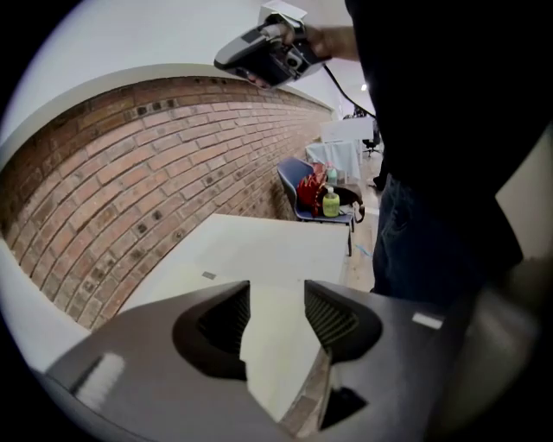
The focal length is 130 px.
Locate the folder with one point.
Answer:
(276, 354)

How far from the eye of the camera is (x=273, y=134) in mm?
991

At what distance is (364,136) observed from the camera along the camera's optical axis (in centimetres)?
117.6

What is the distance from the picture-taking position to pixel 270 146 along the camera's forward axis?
0.976 metres

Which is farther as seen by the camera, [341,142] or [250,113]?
[341,142]

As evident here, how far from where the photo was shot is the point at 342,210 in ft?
2.605

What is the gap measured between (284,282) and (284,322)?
2.95 inches

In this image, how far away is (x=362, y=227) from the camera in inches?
49.37

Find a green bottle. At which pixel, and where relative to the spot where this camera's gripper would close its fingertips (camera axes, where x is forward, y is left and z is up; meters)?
(331, 204), offset (0.649, -0.313, 0.147)

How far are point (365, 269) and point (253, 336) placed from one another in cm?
107.4

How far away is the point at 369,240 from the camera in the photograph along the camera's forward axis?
111.4 centimetres

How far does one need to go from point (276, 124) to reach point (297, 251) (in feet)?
3.855

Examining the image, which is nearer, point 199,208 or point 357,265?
point 199,208

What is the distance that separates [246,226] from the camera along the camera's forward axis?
0.436 metres

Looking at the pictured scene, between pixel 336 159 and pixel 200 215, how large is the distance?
1.586 metres

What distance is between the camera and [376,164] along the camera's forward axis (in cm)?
248.9

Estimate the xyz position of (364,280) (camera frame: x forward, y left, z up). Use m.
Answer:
(0.849, -0.663, -0.474)

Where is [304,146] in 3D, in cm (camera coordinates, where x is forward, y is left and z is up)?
(155.3, -33.6, 96.0)

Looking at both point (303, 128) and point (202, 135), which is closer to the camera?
point (202, 135)

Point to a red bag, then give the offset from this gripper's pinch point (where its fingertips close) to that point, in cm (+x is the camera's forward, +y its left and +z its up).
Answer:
(314, 187), offset (73.8, -23.0, 26.8)
